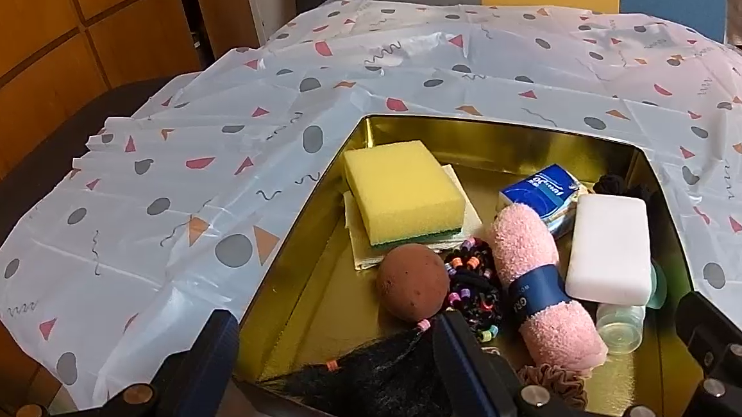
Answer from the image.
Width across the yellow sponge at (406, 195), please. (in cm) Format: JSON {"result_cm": 7.3}
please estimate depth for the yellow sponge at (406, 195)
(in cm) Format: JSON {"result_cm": 27.4}
